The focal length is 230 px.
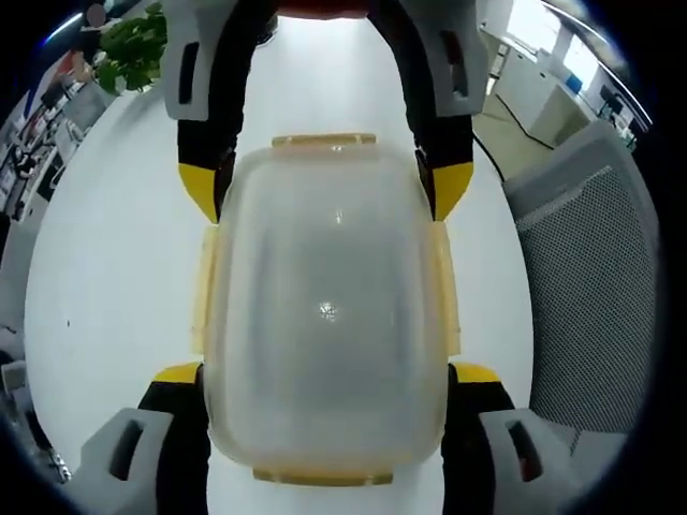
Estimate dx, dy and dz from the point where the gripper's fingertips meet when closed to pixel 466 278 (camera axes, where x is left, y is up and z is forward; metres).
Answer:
(-0.112, 0.034, 0.045)

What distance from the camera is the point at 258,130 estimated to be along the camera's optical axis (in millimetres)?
232

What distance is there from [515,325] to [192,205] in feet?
1.106

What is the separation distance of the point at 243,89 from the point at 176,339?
0.634 feet

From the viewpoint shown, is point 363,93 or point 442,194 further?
point 363,93

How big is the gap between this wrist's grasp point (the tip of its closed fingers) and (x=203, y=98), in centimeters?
13.8

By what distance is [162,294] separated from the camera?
6.59 inches

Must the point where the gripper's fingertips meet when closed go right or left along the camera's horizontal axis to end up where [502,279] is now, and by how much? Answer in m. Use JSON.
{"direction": "right", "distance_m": 0.155}

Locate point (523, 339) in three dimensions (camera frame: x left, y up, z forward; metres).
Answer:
(-0.173, -0.075, 0.148)

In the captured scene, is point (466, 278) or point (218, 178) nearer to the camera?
point (218, 178)

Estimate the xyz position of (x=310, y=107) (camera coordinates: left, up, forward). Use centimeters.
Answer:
(3.4, 19.5, 24.5)

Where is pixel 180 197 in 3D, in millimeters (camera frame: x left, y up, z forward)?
(173, 68, 203)

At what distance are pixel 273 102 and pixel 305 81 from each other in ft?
0.247

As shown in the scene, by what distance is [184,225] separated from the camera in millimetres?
190

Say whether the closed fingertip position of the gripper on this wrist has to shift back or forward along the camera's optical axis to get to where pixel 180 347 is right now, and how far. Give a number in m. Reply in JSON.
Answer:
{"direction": "forward", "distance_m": 0.028}

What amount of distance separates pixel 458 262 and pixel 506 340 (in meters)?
0.086

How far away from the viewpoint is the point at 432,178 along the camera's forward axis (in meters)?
0.094

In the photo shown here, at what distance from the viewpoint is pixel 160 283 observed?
0.560ft

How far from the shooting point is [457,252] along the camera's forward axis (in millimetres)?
178

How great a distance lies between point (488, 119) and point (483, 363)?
2251 millimetres

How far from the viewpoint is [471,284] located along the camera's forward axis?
0.168 meters

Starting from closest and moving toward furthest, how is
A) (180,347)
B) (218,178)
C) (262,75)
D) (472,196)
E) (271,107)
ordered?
(218,178), (180,347), (472,196), (271,107), (262,75)

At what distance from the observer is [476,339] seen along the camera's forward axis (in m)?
0.152

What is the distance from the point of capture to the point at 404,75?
0.064 m

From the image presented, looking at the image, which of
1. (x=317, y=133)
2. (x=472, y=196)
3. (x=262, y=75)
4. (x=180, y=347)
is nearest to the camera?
(x=180, y=347)

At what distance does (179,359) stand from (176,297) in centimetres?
5.6

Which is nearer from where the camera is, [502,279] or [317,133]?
[502,279]
